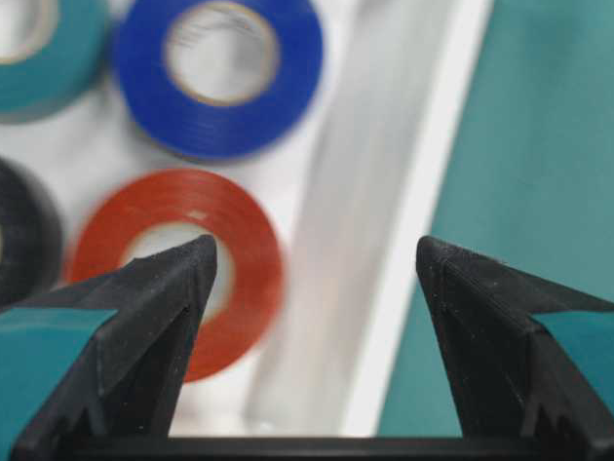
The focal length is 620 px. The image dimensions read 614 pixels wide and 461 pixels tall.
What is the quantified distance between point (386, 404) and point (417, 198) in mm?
82

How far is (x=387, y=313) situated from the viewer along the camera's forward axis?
0.625 ft

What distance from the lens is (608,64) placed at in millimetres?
242

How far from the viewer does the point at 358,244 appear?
212mm

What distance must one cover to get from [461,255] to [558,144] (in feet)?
0.414

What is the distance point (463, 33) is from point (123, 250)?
0.426 feet

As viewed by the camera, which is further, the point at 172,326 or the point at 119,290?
the point at 172,326

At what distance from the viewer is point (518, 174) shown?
237 mm

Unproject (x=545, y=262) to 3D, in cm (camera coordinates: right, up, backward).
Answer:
(9.0, -1.2, -23.6)

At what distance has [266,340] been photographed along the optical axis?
22.5 centimetres

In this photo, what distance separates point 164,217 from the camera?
0.207 metres

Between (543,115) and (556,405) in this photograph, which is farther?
(543,115)

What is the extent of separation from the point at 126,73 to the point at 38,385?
0.467ft

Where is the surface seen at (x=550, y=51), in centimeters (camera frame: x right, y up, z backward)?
(9.4, 7.0, -24.1)

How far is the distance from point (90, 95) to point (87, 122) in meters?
0.010

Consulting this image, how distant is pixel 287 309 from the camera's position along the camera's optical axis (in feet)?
0.741

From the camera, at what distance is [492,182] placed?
235 millimetres

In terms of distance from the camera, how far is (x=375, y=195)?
0.702ft

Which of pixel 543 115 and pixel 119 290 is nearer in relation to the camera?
pixel 119 290

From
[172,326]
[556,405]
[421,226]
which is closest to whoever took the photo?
[556,405]

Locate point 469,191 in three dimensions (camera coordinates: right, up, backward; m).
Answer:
(0.061, 0.015, -0.234)

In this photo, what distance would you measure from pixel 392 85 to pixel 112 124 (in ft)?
0.336

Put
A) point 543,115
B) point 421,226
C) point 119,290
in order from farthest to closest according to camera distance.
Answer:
point 543,115
point 421,226
point 119,290
